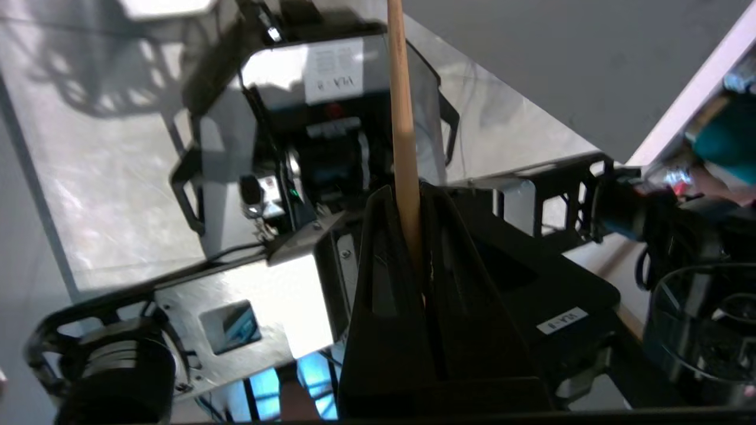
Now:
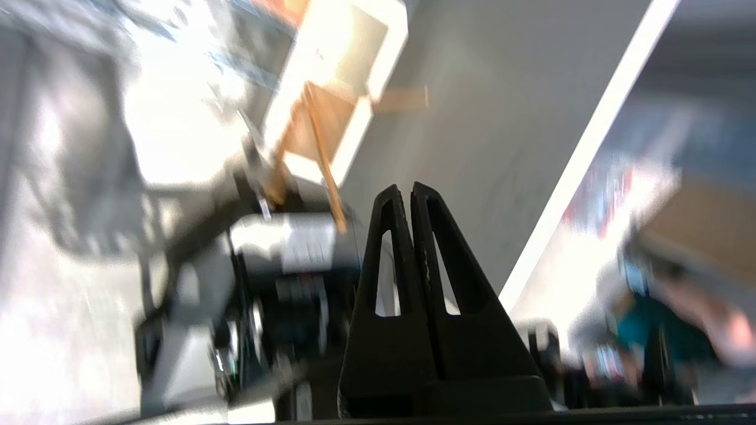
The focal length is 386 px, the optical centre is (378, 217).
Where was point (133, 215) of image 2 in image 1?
[137, 65]
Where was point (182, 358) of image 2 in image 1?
[225, 206]
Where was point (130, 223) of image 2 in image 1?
[137, 75]
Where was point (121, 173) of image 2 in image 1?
[104, 13]
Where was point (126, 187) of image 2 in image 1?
[119, 34]
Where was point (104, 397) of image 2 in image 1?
[175, 248]
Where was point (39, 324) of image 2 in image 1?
[91, 189]
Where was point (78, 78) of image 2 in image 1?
out of view
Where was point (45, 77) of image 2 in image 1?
out of view
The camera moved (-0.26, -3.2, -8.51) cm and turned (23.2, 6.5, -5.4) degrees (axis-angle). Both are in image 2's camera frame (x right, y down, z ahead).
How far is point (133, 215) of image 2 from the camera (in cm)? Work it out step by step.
Match in image 1: (137, 65)
Lens distortion: small
With the camera's turn undone = (137, 65) rotated by (-23.2, -6.5, 5.4) degrees = (104, 200)
Disparity in x = 104 - 133 = -29 px
Pixels from centre = 104 - 378 = -274 px
Depth = (focal length * move right - pixels from centre * move ahead) / disparity = (386 * (-0.26) - (-274) * (-8.51)) / (-29) = (-100.36 - 2331.74) / (-29) = -2432.1 / (-29) = 83.9 cm
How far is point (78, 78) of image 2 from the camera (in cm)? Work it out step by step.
Match in image 1: out of view, so can't triangulate
Estimated depth: about 72.7 cm
